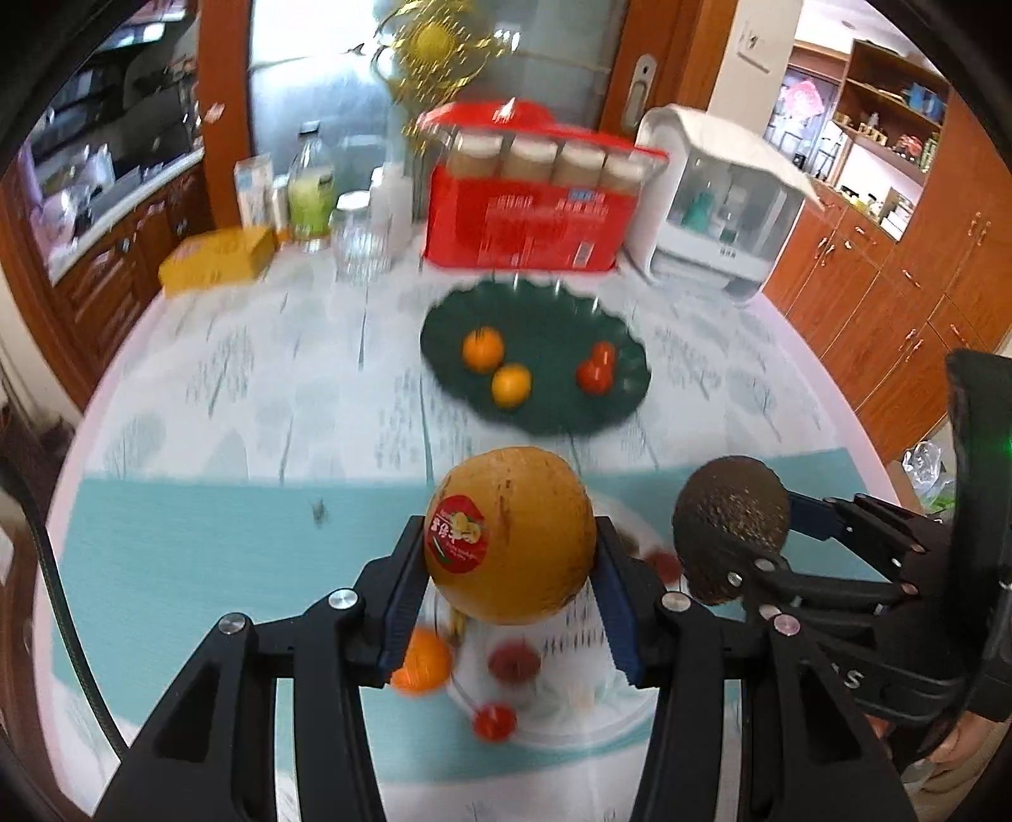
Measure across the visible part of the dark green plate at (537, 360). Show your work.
Physical span ≈ 23.9 cm
Opposite edges: (425, 318), (647, 393)
Apparent span = √((647 − 425)² + (393 − 318)²) = 234 px
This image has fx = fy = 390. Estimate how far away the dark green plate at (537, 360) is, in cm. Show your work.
Distance from the camera = focal length × physical span / apparent span = 390 × 23.9 / 234 = 39.8 cm
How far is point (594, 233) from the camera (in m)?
0.48
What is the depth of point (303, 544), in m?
0.26
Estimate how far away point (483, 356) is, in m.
0.36
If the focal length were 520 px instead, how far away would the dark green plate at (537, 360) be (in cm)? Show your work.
Distance from the camera = focal length × physical span / apparent span = 520 × 23.9 / 234 = 53.1 cm
